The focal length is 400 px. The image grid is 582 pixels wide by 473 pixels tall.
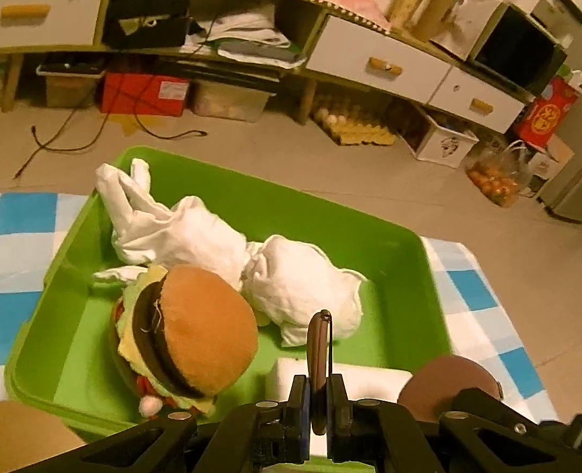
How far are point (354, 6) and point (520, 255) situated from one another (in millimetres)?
965

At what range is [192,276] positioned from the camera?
0.20 meters

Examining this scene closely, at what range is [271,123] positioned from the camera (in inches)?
46.55

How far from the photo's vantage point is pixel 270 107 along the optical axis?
124.2 centimetres

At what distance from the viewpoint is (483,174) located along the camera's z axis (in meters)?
1.46

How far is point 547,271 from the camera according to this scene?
1249 mm

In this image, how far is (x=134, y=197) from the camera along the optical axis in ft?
0.80

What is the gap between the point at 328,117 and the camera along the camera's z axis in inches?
49.39

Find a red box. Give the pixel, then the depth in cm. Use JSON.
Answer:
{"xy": [143, 92], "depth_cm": 94.3}

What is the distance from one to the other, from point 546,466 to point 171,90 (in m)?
1.07

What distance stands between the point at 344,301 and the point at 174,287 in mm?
126

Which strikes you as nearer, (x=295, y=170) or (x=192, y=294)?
(x=192, y=294)

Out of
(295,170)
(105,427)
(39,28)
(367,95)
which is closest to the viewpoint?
(105,427)

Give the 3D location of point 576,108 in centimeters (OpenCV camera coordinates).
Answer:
(128.0, -64.3, 144.7)

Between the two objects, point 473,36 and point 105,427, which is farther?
point 473,36

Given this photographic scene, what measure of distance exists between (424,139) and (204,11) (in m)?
0.86

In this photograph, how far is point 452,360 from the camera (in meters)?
0.18

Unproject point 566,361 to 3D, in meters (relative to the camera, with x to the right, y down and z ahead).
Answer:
(0.796, 0.339, 0.928)
